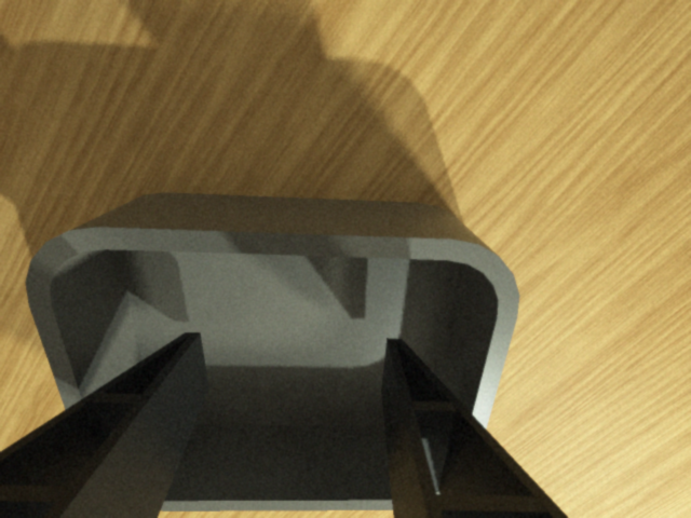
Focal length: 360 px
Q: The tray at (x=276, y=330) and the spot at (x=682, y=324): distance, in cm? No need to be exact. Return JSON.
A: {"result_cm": 12}
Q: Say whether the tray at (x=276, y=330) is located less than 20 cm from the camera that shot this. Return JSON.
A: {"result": true}
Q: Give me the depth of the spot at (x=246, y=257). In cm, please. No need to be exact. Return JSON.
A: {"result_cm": 9}
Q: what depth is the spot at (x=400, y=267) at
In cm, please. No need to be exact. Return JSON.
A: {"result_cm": 9}
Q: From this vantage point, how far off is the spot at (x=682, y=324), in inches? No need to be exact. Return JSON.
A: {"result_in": 4}
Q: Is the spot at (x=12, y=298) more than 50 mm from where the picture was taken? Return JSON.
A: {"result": true}
